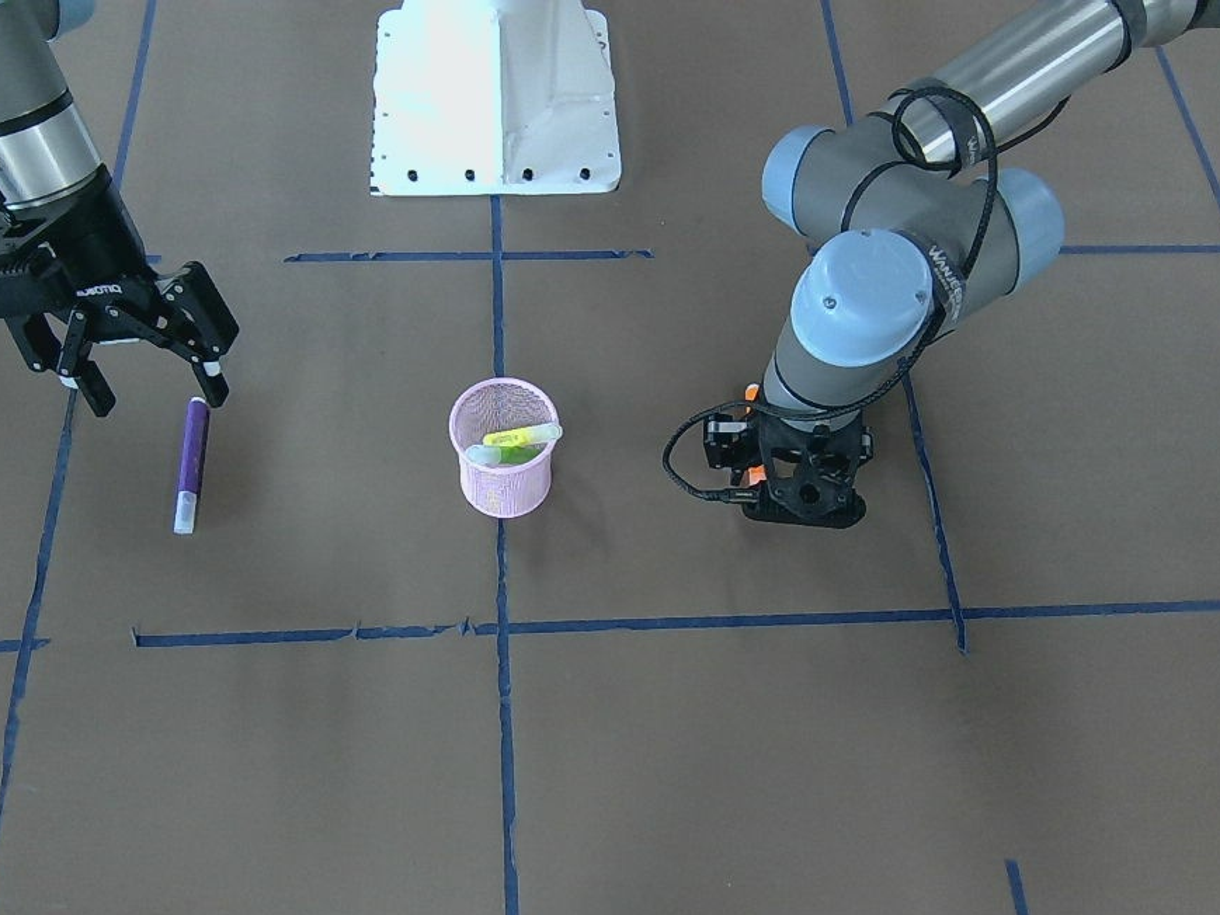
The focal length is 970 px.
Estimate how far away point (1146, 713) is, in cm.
82.2
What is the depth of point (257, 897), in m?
0.742
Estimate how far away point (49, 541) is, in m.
0.849
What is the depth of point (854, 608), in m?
0.852
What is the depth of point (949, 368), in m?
0.965
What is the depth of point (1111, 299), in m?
1.012
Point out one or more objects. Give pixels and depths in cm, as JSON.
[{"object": "purple highlighter pen", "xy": [194, 446], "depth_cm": 88.1}, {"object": "yellow highlighter pen", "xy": [515, 438], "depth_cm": 83.6}, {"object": "pink mesh pen holder", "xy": [486, 407], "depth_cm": 85.7}]
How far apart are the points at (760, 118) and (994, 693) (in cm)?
66.7
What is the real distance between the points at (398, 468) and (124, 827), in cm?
36.9
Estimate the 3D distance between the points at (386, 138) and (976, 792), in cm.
85.5
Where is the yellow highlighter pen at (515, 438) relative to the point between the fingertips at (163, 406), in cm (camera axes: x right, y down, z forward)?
25.3, 1.5, 12.1
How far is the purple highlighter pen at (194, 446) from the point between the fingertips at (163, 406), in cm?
17.2
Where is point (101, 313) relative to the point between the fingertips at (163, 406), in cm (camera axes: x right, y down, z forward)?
-1.4, -5.5, -6.5
